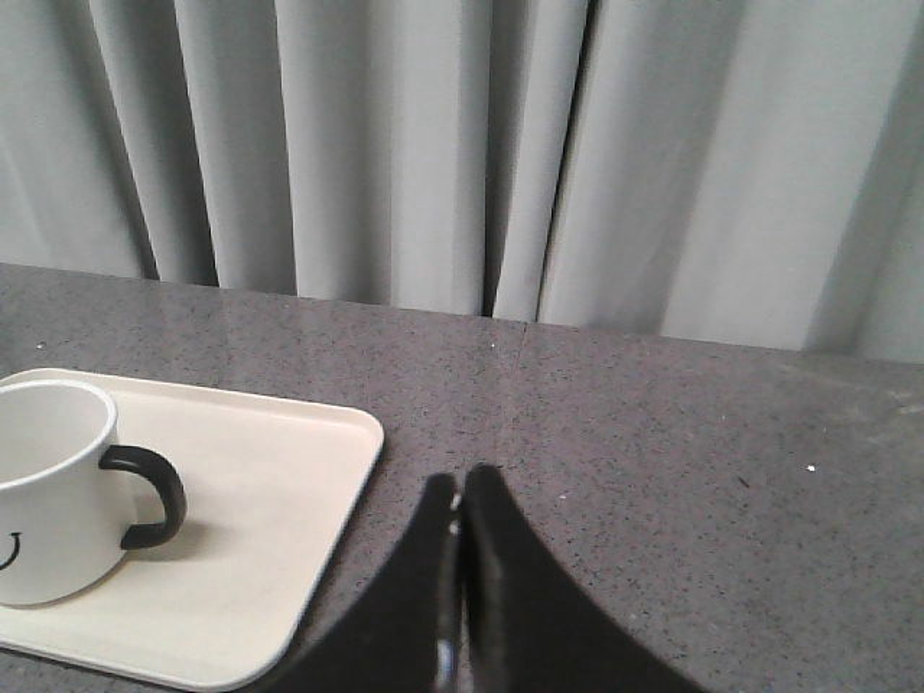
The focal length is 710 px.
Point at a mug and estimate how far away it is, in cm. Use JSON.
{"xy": [68, 516], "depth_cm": 35.5}
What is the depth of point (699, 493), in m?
0.47
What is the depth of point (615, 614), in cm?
38.5
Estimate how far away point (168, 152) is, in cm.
67.8
